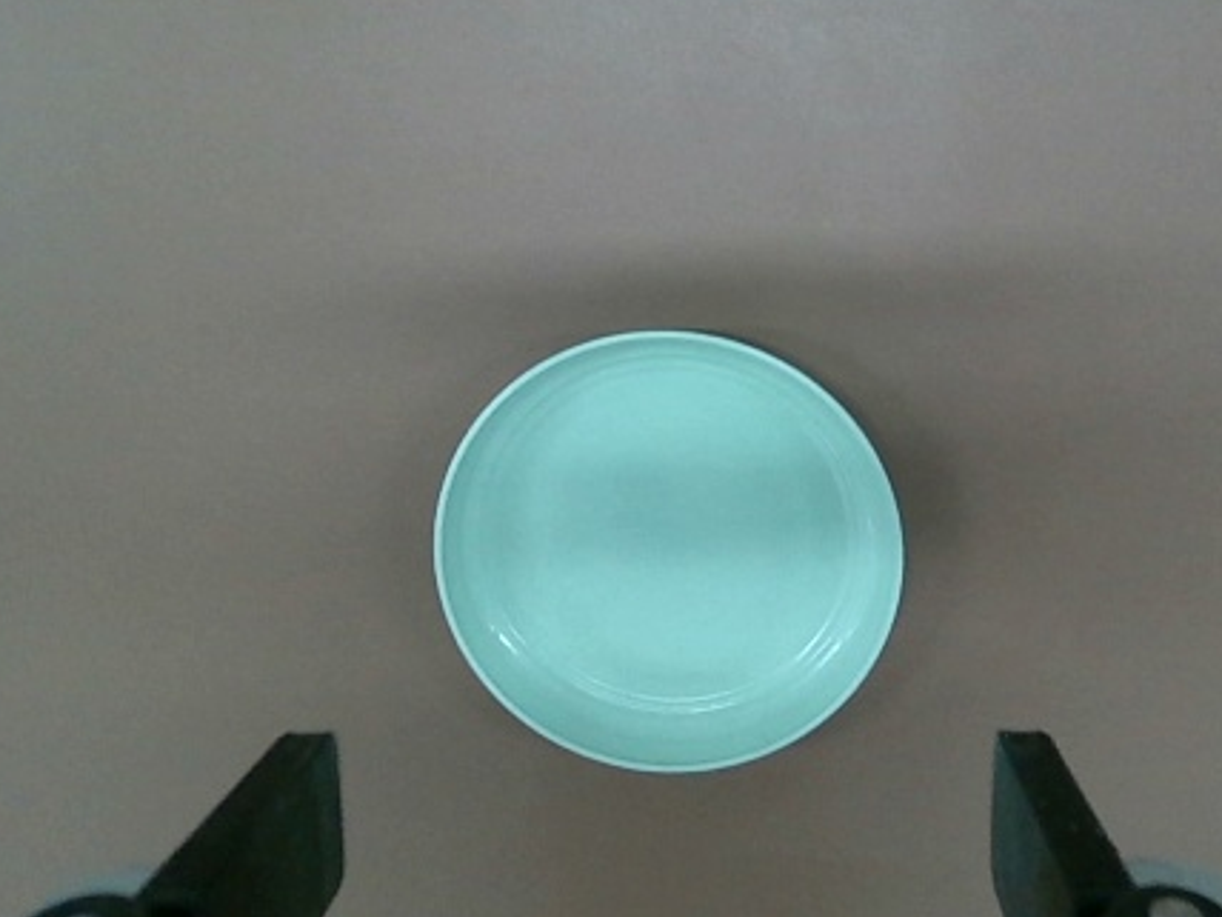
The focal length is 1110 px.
Q1. 9.2 centimetres wide hole, the green plate pass or not
Answer yes or no.
A1. no

Q2. Estimate the distance between the camera and the green plate.
A2. approximately 48.2 centimetres

